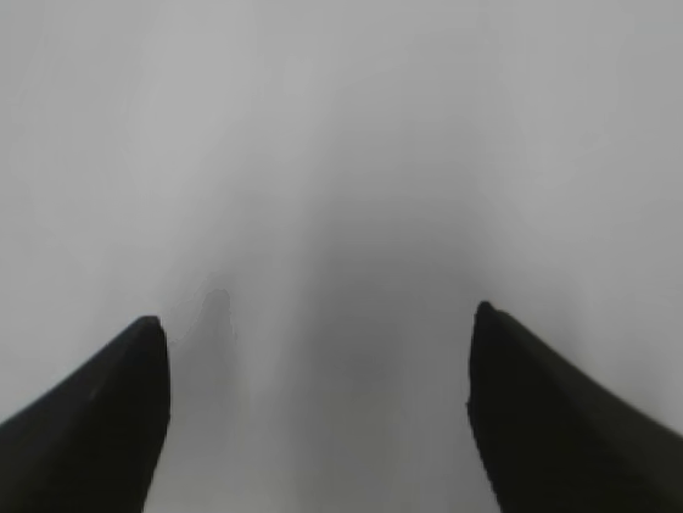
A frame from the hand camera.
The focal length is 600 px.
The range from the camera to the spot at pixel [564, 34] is 190 mm.
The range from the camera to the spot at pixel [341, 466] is 151 mm.
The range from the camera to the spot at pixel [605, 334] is 162 mm.
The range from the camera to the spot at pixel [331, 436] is 152 mm.
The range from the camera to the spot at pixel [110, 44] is 183 mm.
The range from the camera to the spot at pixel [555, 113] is 181 mm.
